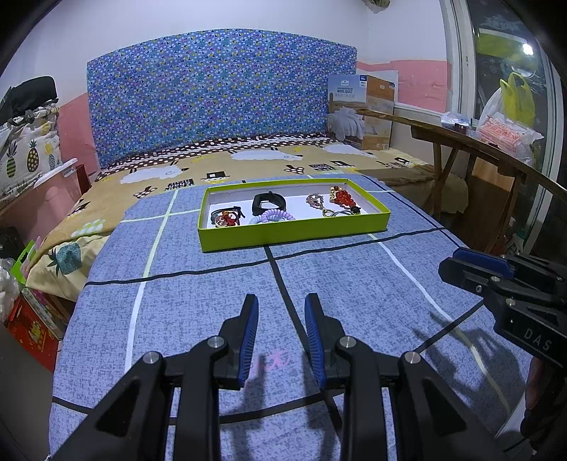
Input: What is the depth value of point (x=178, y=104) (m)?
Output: Approximately 1.052 meters.
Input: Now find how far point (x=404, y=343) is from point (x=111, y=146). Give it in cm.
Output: Approximately 164.6 centimeters.
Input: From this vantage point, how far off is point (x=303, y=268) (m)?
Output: Approximately 0.242 meters.
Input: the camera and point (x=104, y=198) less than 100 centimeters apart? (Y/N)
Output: Y.
